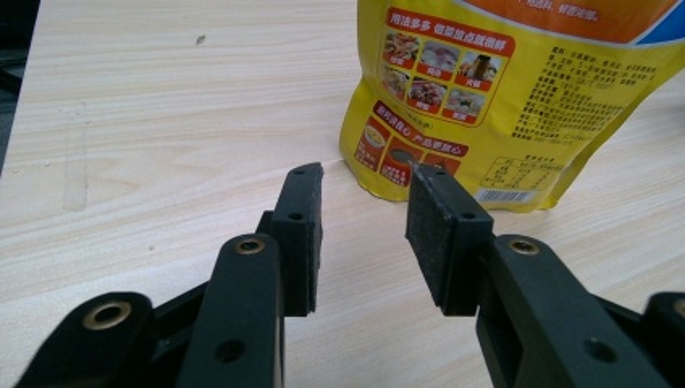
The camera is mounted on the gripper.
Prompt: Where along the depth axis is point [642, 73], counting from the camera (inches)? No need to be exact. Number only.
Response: 5

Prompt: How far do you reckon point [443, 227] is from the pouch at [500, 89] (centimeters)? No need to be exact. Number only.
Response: 9

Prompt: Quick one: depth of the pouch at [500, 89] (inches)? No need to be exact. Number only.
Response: 6

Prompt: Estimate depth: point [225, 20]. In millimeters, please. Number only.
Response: 302

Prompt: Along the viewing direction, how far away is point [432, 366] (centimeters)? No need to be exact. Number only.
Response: 14

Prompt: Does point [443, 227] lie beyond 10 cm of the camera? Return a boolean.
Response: false

